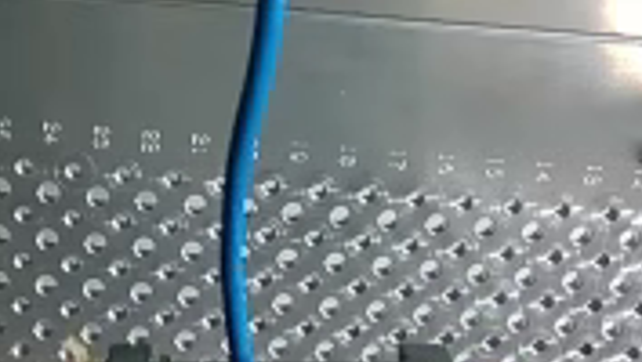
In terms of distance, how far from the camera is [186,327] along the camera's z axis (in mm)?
456

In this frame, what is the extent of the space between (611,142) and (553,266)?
5.5cm

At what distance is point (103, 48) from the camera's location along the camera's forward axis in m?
0.427

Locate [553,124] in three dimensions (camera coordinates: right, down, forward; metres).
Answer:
(0.092, -0.022, 0.445)

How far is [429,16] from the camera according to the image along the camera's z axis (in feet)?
1.418

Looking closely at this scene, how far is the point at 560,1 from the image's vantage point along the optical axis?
43.4cm

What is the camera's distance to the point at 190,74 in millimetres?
431

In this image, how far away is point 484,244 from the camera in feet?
1.494

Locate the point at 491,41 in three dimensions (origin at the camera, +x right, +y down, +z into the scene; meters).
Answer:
(0.066, -0.054, 0.436)

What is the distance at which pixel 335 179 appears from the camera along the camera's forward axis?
445 millimetres

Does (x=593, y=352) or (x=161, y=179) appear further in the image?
(x=593, y=352)

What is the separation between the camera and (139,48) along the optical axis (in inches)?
16.83

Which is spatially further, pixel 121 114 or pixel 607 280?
pixel 607 280

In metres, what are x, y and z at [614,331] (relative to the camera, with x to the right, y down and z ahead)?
(0.125, 0.064, 0.470)

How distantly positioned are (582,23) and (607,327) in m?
0.130

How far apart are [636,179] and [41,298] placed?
0.249 metres

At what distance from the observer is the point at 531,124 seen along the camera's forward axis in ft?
1.459

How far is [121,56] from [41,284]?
0.334ft

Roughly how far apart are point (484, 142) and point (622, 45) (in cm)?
6.4

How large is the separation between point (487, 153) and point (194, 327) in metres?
0.141

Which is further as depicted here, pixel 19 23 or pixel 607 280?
pixel 607 280
